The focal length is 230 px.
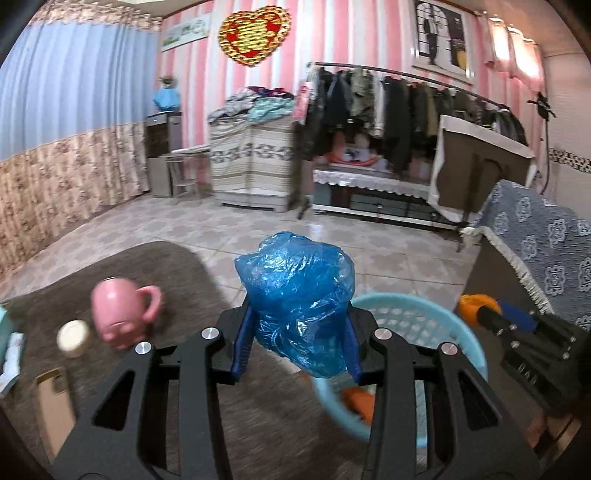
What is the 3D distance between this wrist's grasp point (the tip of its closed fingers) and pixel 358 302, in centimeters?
22.8

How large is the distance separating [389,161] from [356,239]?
2.286 feet

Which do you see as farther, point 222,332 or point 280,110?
point 280,110

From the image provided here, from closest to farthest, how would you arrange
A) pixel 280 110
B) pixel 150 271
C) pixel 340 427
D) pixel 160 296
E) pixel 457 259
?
pixel 340 427
pixel 160 296
pixel 150 271
pixel 457 259
pixel 280 110

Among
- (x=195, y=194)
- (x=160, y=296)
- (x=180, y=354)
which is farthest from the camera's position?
(x=195, y=194)

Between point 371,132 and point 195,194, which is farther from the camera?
point 195,194

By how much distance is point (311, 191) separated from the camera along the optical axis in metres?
2.146

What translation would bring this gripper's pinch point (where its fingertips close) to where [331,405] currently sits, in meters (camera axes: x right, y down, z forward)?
(0.036, 0.132, 0.046)

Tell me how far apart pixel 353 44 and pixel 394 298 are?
2407mm

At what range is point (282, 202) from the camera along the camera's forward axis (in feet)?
6.569

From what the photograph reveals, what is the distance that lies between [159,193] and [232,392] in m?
2.845

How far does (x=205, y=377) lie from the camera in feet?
0.174

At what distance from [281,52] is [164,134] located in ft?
5.194

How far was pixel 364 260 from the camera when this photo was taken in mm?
1387

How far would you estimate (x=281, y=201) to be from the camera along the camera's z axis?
1.995 m

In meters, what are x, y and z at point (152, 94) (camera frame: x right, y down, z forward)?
(-1.857, -1.823, 2.104)

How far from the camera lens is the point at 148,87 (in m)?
2.003

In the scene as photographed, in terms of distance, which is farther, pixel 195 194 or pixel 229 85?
pixel 195 194

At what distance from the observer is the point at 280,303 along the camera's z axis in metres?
0.091

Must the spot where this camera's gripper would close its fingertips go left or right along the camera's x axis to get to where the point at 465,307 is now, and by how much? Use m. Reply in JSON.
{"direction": "right", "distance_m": 0.166}

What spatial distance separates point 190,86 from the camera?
2.092 m

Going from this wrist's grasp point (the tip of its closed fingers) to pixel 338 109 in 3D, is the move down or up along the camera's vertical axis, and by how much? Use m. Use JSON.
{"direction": "up", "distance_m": 0.992}

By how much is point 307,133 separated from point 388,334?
69.28 inches

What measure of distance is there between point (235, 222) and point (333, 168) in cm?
97.2

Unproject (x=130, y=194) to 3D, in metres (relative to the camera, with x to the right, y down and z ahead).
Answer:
(-2.044, -0.507, 2.260)

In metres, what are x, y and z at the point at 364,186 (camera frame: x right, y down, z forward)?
(0.578, -0.415, 1.847)

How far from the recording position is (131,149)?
2.084m
